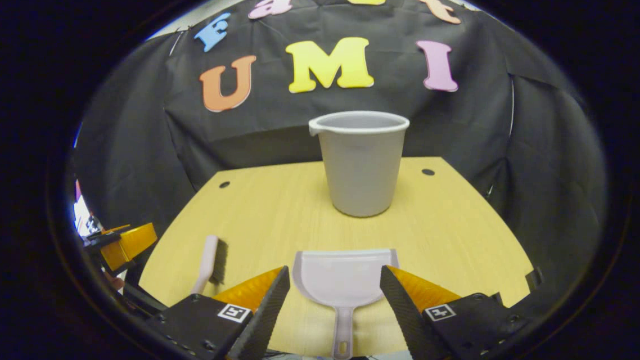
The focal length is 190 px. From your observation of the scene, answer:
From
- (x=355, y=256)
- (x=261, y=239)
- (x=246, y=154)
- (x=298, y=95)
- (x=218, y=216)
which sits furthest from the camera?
(x=246, y=154)

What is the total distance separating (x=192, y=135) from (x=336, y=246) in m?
0.95

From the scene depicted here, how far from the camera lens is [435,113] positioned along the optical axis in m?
0.61

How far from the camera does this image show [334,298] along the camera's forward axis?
24.8 centimetres

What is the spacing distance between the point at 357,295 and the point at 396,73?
81.7cm

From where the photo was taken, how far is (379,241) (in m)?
0.36

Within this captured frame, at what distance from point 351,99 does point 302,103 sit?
19.4cm

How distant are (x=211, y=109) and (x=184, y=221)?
0.59m

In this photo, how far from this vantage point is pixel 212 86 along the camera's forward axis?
66.7 cm

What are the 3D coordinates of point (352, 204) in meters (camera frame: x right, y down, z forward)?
(0.076, 0.063, 0.420)

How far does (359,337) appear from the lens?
0.18m

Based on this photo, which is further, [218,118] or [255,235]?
[218,118]

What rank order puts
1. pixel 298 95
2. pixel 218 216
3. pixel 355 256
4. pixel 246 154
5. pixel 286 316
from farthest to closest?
1. pixel 246 154
2. pixel 298 95
3. pixel 218 216
4. pixel 355 256
5. pixel 286 316

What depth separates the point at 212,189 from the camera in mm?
741

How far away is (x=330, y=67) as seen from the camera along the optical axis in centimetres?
61.2

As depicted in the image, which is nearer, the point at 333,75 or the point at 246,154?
the point at 333,75

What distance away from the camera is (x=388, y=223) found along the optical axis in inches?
16.17

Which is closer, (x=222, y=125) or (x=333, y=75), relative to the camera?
(x=333, y=75)

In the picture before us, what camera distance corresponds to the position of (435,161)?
704 mm

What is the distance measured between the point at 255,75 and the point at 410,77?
631 millimetres

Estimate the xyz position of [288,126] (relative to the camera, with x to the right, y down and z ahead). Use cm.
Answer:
(-13.5, -25.9, 75.4)

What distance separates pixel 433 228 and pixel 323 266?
28.1 centimetres

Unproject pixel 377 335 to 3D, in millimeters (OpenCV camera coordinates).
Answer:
(86, 268, 174)
